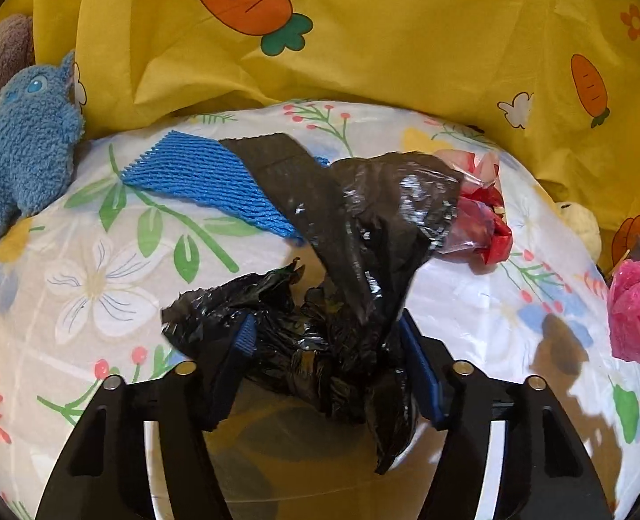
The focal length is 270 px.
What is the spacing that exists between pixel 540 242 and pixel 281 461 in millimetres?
269

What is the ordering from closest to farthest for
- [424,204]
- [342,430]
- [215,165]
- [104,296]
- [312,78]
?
[424,204] < [342,430] < [104,296] < [215,165] < [312,78]

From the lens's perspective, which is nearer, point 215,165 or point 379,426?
point 379,426

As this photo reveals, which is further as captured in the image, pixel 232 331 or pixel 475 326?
pixel 475 326

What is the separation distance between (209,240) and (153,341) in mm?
73

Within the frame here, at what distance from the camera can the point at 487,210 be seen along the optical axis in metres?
0.130

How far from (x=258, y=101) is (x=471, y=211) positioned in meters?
0.270

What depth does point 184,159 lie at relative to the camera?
191 millimetres

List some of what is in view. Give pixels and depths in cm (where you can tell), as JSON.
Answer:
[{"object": "crumpled black bag", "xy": [341, 277]}, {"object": "blue mesh", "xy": [208, 179]}, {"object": "red wrapper", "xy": [483, 220], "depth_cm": 13.3}]

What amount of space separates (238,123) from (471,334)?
0.903 ft

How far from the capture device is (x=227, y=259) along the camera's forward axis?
15.6cm

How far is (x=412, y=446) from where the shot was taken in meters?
0.099

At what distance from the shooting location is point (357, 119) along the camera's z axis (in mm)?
262

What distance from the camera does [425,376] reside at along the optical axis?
0.074m

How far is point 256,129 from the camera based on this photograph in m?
0.241

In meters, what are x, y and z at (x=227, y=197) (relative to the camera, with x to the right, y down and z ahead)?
(-0.064, -0.043, 0.177)

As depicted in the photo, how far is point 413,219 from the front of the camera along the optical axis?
7.4cm

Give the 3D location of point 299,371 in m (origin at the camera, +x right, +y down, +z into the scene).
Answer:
(-0.008, 0.044, 0.100)
